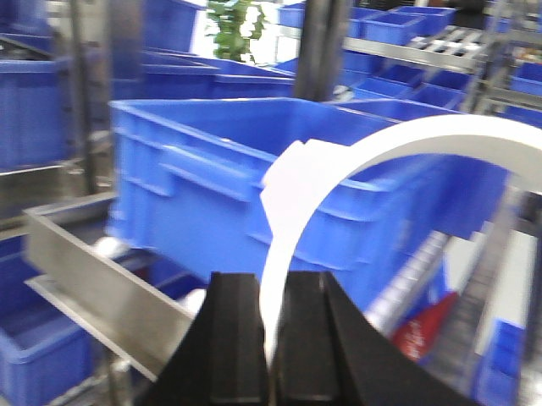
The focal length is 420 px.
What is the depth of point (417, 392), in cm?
6.7
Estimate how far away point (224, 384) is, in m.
0.07
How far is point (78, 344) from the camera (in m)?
0.87
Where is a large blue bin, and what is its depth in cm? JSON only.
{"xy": [32, 135], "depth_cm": 65.9}
